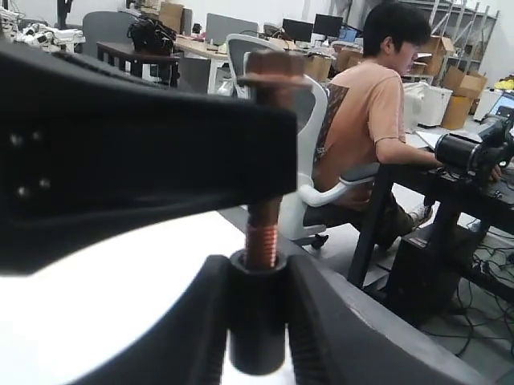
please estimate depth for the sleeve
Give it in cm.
138

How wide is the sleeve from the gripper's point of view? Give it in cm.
11

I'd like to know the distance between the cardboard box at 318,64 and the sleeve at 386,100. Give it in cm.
196

